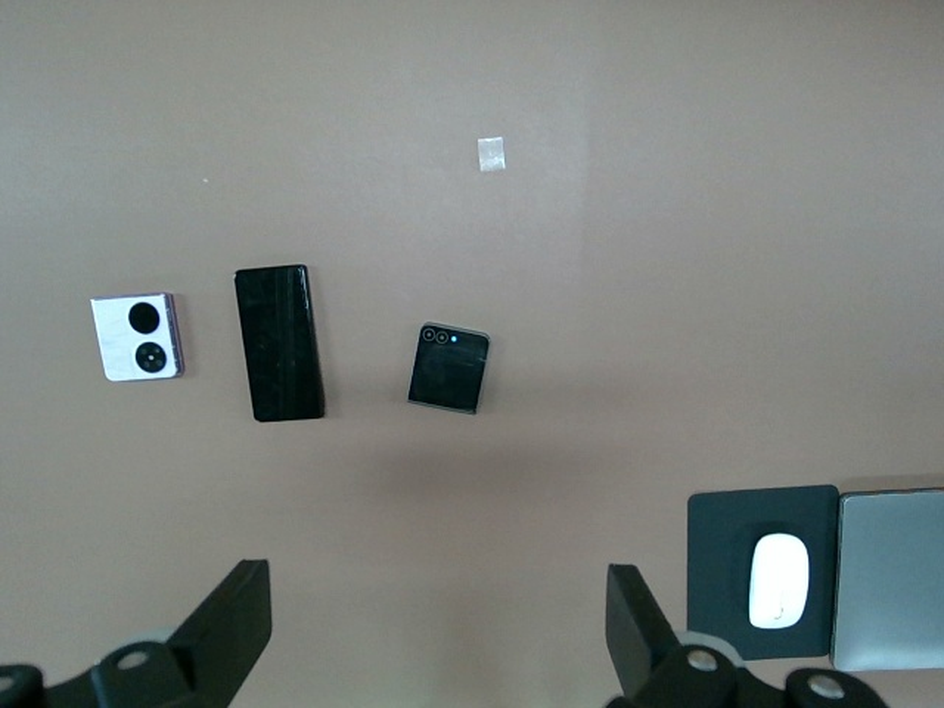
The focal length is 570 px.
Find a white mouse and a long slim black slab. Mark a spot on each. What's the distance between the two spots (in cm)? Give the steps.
White mouse: at (779, 580), depth ≈ 61.1 cm
Long slim black slab: at (280, 342), depth ≈ 57.2 cm
Gap in the image plane ≈ 58.1 cm
Depth gap = 61.1 - 57.2 = 3.9 cm
Total distance = √(gap in the image plane² + depth gap²) = √(58.1² + 3.9²) = 58.2 cm
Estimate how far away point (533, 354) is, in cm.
58.4
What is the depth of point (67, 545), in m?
0.625
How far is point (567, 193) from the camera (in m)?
0.555
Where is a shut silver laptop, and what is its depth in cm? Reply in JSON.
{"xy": [891, 574], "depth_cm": 61.2}
